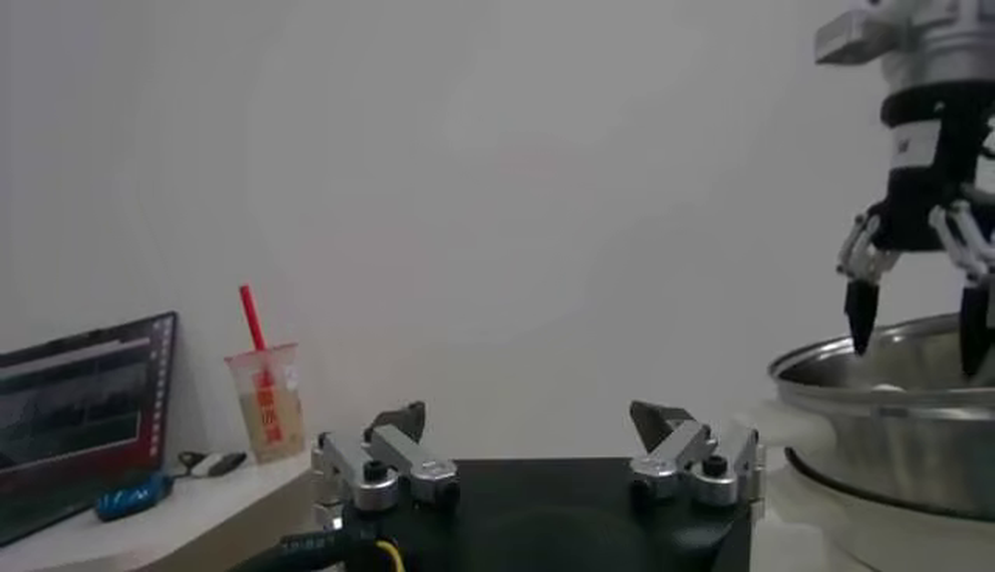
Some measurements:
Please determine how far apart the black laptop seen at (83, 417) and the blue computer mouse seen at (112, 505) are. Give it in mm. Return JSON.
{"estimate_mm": 387}
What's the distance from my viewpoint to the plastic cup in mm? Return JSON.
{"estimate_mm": 652}
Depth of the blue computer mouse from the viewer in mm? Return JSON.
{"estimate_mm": 516}
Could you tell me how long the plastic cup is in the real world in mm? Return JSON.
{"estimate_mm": 137}
